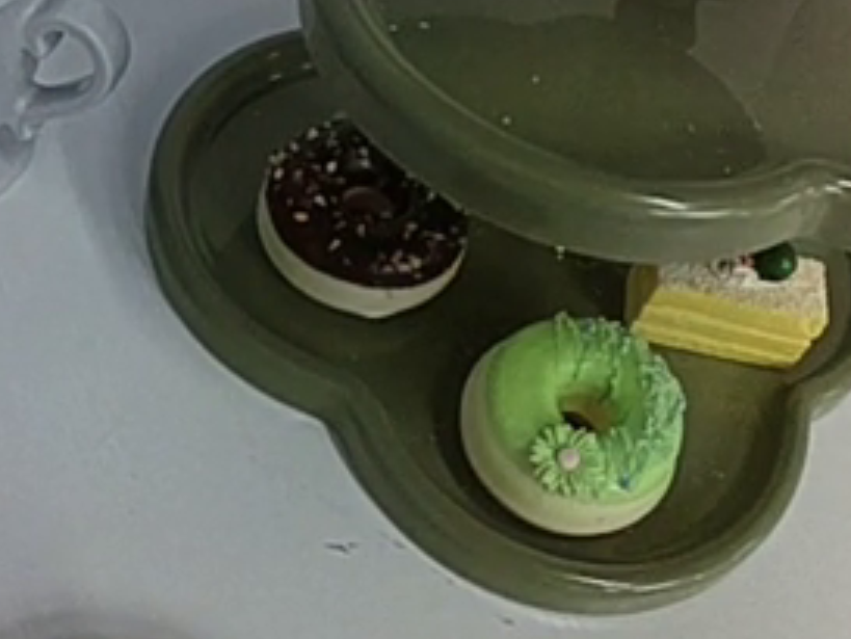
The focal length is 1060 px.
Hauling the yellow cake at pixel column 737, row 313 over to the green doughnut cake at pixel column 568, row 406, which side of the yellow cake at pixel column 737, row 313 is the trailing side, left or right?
right

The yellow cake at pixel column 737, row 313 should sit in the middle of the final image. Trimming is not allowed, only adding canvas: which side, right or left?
right

